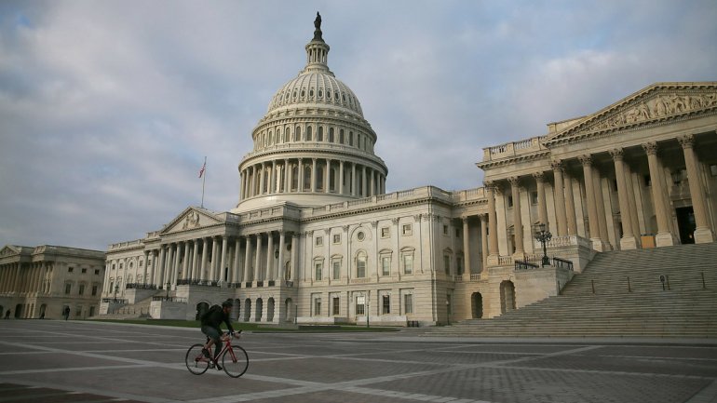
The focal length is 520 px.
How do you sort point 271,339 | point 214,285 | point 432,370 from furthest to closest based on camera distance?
point 214,285 → point 271,339 → point 432,370

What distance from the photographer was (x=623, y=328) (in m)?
27.1

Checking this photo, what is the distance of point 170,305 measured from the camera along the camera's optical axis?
2800 inches

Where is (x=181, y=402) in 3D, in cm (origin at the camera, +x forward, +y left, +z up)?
(909, 312, -354)

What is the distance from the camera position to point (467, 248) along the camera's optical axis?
2596 inches

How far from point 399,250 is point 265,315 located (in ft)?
74.8

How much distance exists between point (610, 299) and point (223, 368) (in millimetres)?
26978

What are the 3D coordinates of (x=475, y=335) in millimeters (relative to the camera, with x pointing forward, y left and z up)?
(31766, -7182, -8240)

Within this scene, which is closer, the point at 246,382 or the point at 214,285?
the point at 246,382

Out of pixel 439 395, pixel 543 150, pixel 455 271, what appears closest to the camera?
pixel 439 395

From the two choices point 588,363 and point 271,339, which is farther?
point 271,339

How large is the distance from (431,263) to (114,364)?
50.7m

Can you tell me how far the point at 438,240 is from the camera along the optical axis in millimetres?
64812

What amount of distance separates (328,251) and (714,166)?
47522mm

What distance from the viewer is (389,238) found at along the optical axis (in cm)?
6881

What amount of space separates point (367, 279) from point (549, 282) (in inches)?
1401

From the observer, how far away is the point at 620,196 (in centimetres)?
4491

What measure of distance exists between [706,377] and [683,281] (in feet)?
75.9

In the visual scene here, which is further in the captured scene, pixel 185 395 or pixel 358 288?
pixel 358 288

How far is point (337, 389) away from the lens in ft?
35.1

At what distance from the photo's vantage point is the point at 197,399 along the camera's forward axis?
31.1ft

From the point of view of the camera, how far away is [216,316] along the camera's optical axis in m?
13.1

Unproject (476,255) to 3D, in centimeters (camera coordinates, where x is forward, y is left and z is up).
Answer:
(6688, -1524, -699)
